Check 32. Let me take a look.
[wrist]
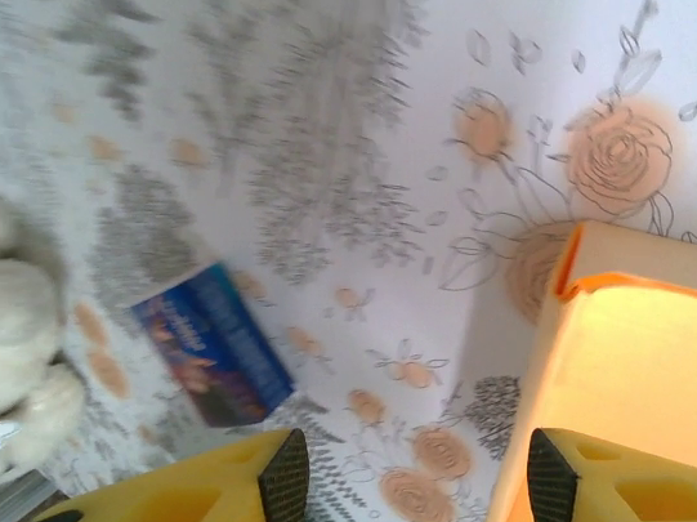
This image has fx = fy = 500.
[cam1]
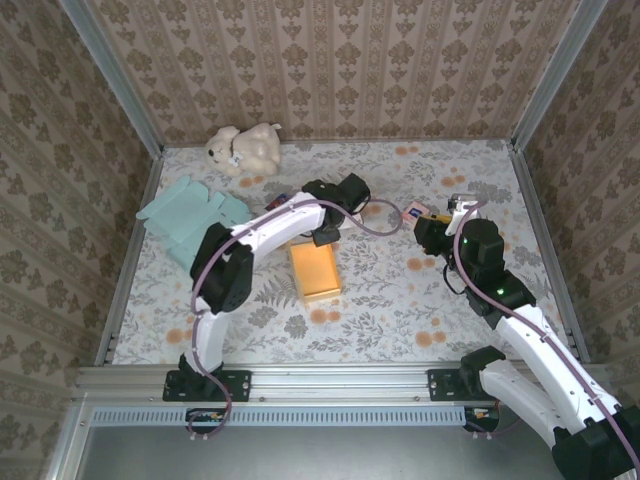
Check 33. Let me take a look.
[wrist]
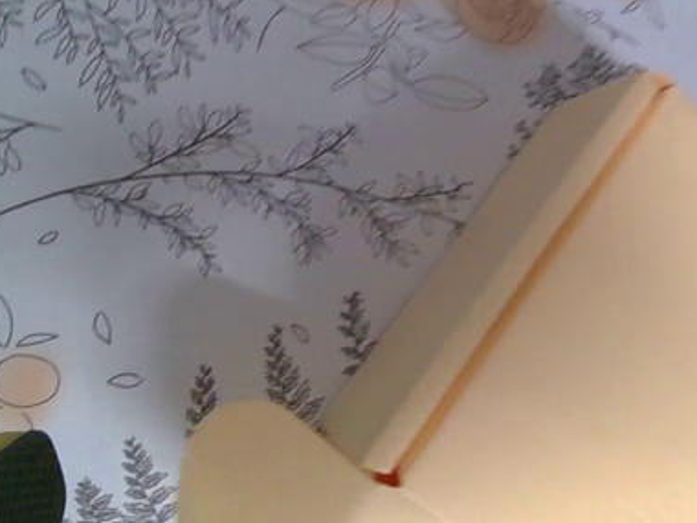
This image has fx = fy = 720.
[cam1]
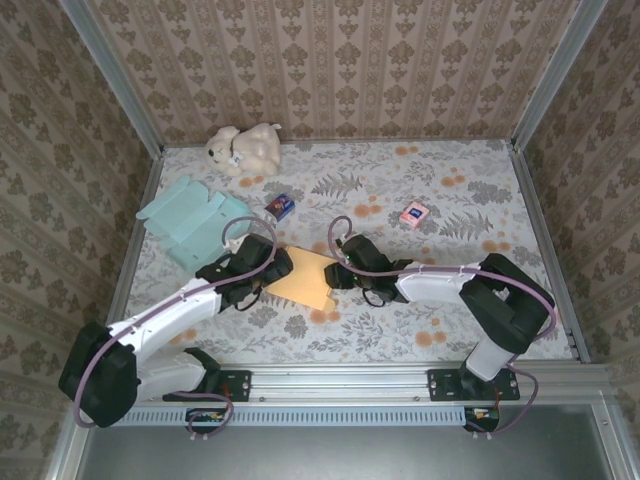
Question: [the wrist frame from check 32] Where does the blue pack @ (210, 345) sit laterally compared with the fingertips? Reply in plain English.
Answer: The TCP must translate sideways to align with the blue pack @ (210, 345), by 89 mm to the left.

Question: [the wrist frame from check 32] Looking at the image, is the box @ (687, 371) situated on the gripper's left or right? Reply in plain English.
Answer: Aligning the TCP with the box @ (687, 371) requires a shift to the right.

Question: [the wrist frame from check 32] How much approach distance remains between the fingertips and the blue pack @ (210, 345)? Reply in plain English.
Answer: Moving straight along its axis, the tool tip reaches the level of the blue pack @ (210, 345) after 113 mm.

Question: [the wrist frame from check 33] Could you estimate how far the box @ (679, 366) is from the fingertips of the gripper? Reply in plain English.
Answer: The gap between the jaw tips and the box @ (679, 366) is about 85 mm.

